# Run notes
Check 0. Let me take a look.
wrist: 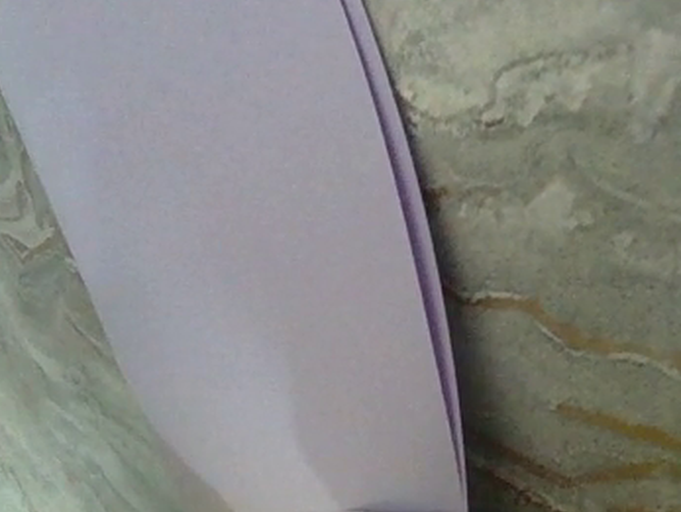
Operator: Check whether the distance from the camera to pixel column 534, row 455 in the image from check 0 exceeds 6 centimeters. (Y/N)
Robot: Y.
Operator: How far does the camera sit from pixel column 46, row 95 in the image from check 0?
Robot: 16.2 centimeters.
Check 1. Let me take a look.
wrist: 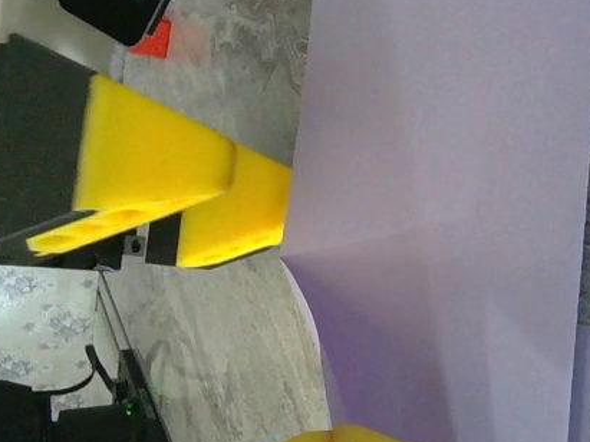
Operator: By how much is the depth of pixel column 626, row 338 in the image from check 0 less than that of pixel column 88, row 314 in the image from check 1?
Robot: 67.2 centimeters.
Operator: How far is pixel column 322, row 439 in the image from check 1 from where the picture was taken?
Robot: 8.4 centimeters.
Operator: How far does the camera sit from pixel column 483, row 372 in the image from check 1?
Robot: 12.6 centimeters.
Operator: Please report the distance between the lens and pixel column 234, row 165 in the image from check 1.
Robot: 15.3 centimeters.
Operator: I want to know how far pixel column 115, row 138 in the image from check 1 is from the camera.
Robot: 14.0 centimeters.
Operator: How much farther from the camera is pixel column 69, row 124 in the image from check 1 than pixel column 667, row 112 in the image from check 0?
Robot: 8.1 centimeters.
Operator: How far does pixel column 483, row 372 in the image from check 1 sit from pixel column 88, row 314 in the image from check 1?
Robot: 69.4 centimeters.
